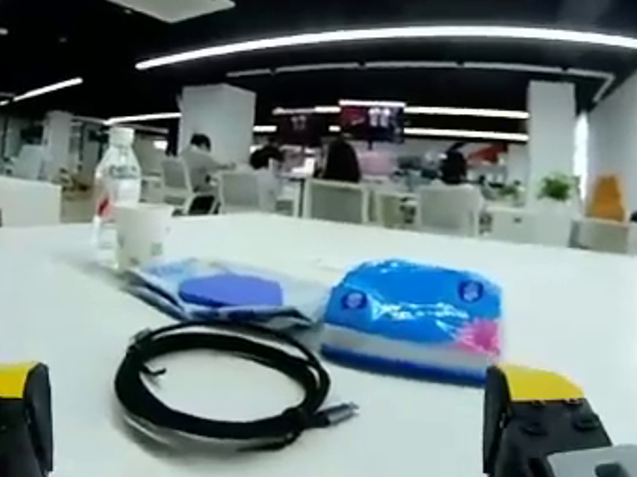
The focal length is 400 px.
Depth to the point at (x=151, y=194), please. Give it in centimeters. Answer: 386.7 cm
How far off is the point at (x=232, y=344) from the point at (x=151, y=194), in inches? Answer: 156.8 in
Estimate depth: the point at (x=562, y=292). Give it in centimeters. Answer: 52.0 cm
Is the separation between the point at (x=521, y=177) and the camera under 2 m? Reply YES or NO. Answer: NO
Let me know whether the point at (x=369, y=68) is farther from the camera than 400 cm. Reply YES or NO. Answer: YES
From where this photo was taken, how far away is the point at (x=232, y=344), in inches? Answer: 11.1 in
